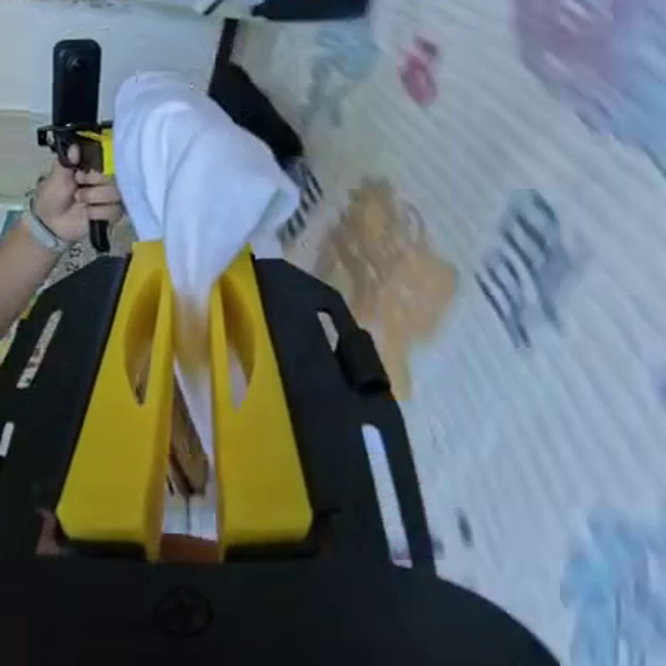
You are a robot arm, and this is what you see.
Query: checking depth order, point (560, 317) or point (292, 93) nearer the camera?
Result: Point (560, 317)
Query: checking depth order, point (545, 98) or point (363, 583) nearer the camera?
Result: Point (363, 583)
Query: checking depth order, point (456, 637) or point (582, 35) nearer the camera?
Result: Point (456, 637)
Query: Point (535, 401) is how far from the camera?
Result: Approx. 0.237 meters
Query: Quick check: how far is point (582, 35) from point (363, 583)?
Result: Approx. 0.250 meters
